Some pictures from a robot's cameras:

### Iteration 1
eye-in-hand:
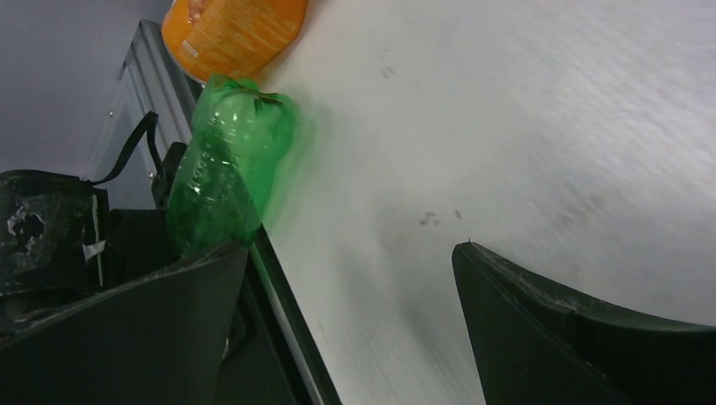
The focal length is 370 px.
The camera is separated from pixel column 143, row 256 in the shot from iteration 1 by 256 millimetres.
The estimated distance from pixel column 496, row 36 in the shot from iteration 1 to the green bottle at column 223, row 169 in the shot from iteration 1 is 167 millimetres.

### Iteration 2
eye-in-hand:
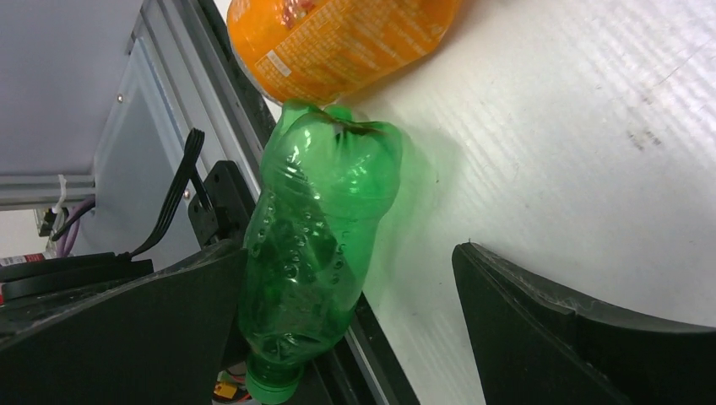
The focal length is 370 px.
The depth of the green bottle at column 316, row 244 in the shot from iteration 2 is 138 millimetres.
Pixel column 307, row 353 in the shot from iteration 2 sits 155 millimetres from the camera.
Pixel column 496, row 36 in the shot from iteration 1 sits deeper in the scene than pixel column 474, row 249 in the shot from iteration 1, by 30 millimetres.
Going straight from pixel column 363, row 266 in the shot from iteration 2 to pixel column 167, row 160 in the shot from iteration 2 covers 256 millimetres.
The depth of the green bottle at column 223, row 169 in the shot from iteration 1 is 227 millimetres.
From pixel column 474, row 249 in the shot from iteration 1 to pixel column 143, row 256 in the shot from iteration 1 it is 230 millimetres.
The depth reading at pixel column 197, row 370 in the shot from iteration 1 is 107 millimetres.
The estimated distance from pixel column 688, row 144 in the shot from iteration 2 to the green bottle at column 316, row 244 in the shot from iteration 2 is 124 millimetres.
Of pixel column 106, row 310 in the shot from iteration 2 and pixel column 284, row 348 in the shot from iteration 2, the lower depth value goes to pixel column 106, row 310 in the shot from iteration 2.
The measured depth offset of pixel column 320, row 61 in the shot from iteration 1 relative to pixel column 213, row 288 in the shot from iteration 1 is 114 millimetres.
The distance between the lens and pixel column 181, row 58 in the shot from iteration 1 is 240 millimetres.
